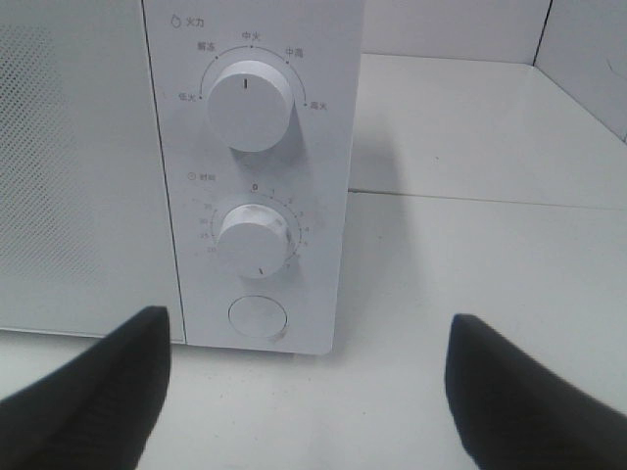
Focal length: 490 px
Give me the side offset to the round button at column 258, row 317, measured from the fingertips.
3.0cm to the left
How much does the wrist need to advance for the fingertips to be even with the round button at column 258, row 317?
15.3cm
